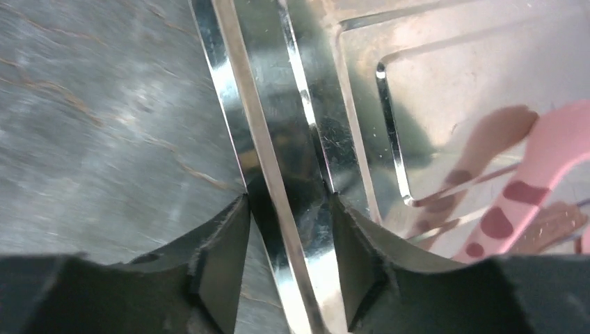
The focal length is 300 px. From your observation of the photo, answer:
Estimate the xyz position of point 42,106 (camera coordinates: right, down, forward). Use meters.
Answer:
(-0.108, -0.027, 0.128)

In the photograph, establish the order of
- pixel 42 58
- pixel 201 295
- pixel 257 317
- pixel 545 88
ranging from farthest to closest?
pixel 545 88, pixel 257 317, pixel 42 58, pixel 201 295

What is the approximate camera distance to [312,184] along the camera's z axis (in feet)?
0.52

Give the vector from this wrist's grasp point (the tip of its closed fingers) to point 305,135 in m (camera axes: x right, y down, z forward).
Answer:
(0.008, -0.033, 0.005)

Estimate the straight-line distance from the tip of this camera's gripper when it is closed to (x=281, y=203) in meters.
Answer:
0.008

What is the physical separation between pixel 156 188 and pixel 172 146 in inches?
0.85

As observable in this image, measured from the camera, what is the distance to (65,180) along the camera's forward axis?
0.438 feet

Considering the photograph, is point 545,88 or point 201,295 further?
point 545,88

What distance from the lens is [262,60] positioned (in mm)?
145

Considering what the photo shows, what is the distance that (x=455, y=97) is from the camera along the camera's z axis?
17.3cm

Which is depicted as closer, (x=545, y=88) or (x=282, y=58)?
(x=282, y=58)

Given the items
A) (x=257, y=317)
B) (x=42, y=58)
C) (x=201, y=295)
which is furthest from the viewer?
(x=257, y=317)

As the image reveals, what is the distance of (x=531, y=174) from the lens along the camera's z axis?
16.2cm

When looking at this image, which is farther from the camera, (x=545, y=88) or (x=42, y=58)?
(x=545, y=88)

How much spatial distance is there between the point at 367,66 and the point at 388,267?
120mm

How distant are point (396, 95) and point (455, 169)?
60mm

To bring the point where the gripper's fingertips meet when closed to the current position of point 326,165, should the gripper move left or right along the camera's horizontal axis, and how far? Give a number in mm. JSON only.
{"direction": "right", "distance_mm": 19}

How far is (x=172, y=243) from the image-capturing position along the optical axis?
88 mm

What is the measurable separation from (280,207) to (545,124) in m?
0.16

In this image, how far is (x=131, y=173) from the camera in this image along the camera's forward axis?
14.0 centimetres

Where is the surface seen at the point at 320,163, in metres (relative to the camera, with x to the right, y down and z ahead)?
(0.014, -0.002, 0.158)

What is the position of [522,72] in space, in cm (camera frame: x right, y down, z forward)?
(14.1, -5.9, 18.3)

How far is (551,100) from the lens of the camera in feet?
0.63

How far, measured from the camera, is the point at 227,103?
14.4cm

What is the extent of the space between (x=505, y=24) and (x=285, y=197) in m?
0.17

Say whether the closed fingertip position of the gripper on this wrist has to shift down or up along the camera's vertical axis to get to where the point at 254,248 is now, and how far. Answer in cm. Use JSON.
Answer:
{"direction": "down", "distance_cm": 2.5}
